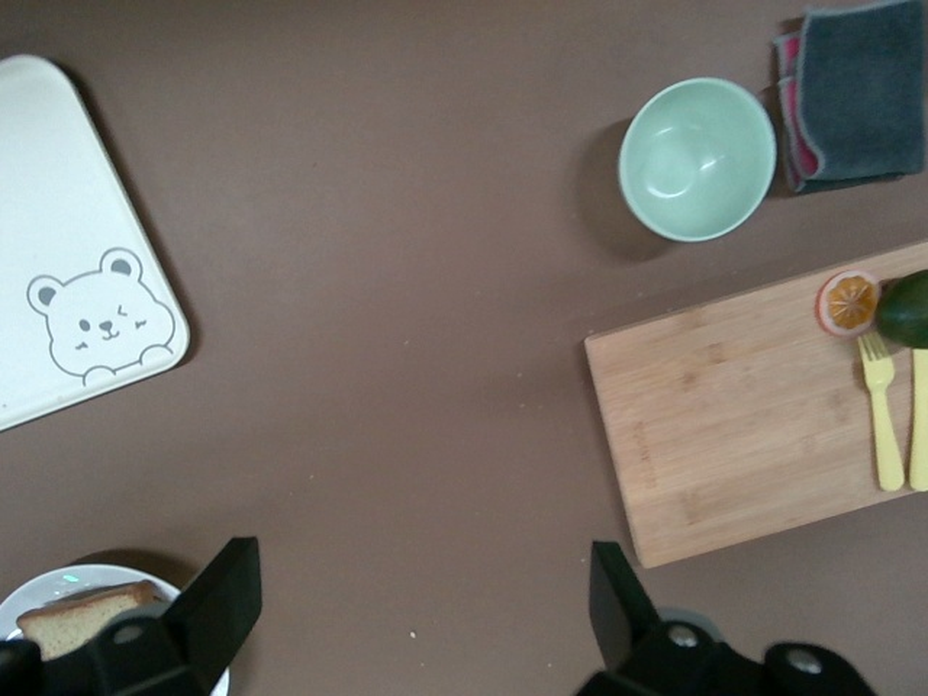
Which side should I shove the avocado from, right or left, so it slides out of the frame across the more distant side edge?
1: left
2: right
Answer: 2
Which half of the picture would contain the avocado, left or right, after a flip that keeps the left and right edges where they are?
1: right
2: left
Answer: 1
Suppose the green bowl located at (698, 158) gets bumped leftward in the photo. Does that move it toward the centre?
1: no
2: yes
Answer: 2
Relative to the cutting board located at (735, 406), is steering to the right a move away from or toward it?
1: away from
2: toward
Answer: 2
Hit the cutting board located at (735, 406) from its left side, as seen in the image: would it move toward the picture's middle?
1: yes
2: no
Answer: 2
